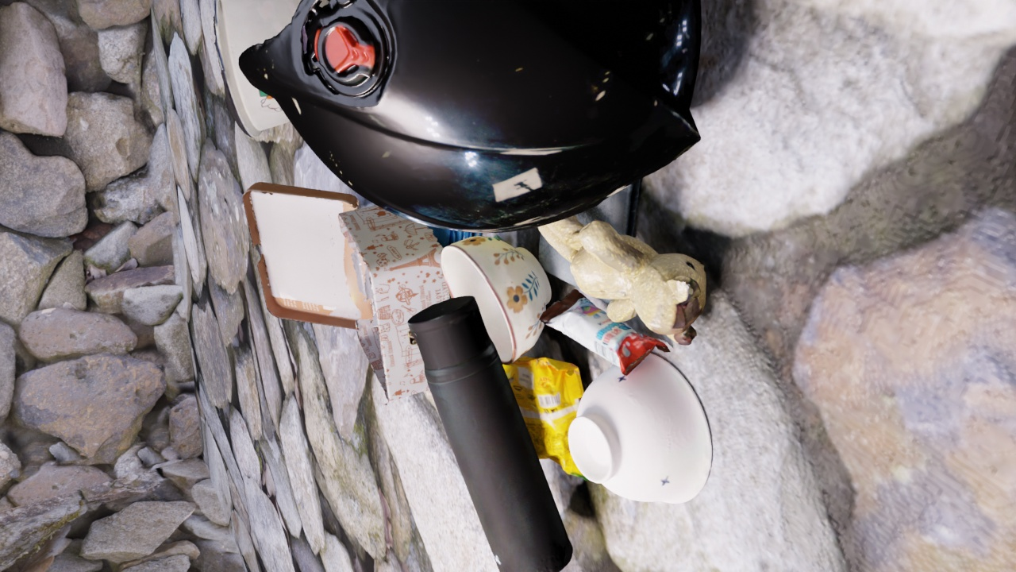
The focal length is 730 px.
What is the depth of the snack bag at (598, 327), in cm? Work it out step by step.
Edge pixels: (541, 315), (669, 350)
Actual size ~ 10.0 cm
Size in pixels = sqrt((669 - 541)**2 + (350 - 315)**2) = 133 px
Distance = focal length * actual size / size in pixels = 730 * 10.0 / 133 = 54.9 cm
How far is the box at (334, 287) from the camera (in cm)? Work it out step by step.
Edge pixels: (390, 213), (390, 399)
Actual size ~ 20.3 cm
Size in pixels = 399 - 213 = 186 px
Distance = focal length * actual size / size in pixels = 730 * 20.3 / 186 = 79.7 cm
